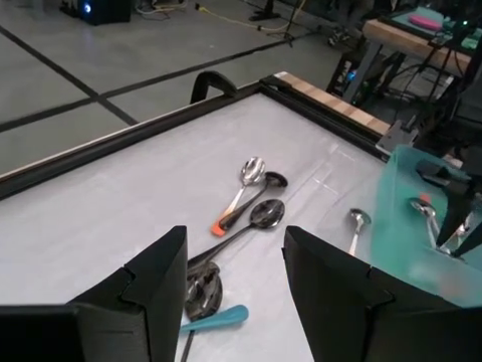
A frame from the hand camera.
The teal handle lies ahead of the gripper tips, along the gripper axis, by 165 mm.
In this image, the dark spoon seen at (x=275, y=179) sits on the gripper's right.
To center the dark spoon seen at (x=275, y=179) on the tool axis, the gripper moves 98 mm right and 113 mm down.
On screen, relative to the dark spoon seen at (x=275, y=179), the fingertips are lower.
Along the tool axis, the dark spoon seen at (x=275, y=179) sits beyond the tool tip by 390 mm.
